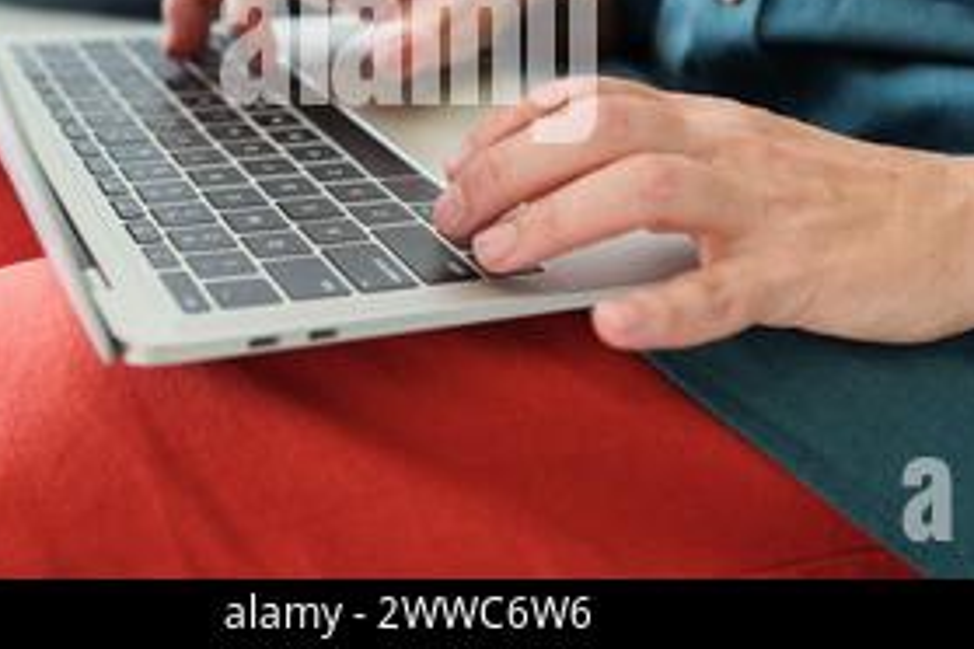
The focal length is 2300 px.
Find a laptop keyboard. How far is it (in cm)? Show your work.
Position in the image: (242, 183)
Opposite edges: (15, 54), (473, 280)
Apparent size = sqrt((473 - 15)^2 + (280 - 54)^2) = 511 px
Physical size ≈ 21.8 cm
Distance = focal length * physical size / apparent size = 2300 * 21.8 / 511 = 98.1 cm
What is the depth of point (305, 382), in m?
0.867
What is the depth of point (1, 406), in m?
0.852
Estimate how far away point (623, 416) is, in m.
0.865
